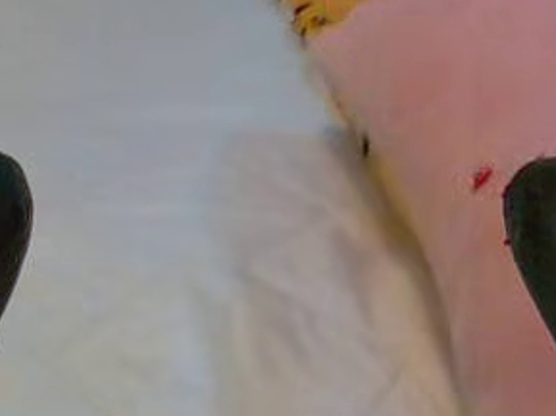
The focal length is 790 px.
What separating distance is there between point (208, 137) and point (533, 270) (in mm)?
426

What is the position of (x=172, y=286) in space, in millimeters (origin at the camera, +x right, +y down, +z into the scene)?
(-51, 37, 382)

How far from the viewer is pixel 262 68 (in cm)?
63.7

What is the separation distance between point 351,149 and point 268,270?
142 millimetres

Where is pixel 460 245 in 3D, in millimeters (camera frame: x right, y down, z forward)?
(59, 12, 265)

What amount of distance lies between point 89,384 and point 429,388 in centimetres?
13.7

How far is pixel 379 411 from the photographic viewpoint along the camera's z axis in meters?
0.318

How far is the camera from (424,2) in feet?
1.222

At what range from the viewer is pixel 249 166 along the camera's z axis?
0.488 m

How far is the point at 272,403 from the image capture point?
32.0 centimetres

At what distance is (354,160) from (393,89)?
14.6 centimetres

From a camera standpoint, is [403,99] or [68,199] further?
[68,199]

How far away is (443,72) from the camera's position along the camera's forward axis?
32.1 cm

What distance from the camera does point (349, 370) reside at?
0.337 metres

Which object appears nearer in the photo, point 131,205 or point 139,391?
point 139,391

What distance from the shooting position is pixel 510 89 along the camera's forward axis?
0.935ft

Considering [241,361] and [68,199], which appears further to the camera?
[68,199]

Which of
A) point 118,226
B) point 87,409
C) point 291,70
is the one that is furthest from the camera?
point 291,70

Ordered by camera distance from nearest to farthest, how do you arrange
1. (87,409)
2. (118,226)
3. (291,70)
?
(87,409) < (118,226) < (291,70)

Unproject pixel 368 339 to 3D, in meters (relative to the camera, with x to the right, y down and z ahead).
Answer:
(0.039, 0.056, 0.353)

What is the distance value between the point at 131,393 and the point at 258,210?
149 millimetres

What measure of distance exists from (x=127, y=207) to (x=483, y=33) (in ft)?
0.724

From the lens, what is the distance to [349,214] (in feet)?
1.446
